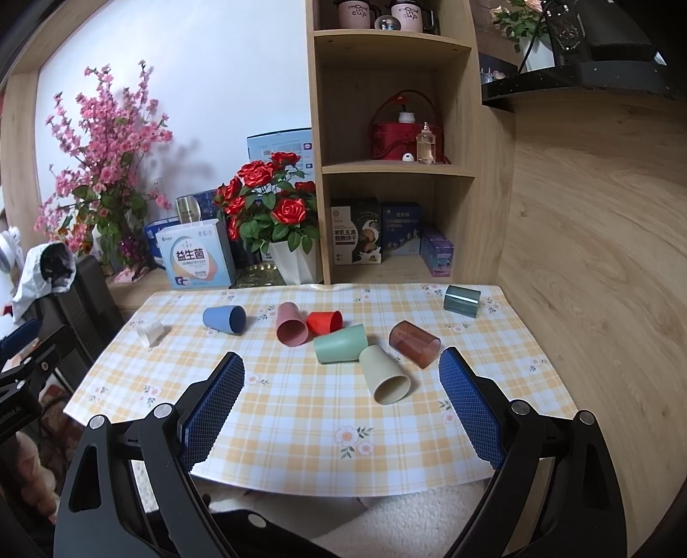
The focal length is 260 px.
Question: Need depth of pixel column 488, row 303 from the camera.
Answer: About 26.9 inches

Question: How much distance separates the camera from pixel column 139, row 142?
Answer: About 29.0 inches

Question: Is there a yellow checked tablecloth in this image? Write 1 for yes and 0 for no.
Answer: 1

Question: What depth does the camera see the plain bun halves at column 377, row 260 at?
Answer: Not in view

